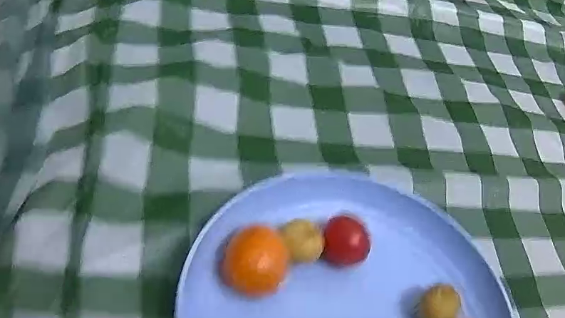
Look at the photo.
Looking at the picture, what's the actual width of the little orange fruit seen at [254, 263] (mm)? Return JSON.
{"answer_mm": 34}
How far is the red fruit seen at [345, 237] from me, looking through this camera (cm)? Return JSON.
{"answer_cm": 29.5}
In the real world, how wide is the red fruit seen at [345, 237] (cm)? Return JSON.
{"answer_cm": 2.7}
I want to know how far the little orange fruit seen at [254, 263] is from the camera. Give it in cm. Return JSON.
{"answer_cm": 27.5}
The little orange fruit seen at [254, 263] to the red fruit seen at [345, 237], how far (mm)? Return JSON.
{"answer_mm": 57}
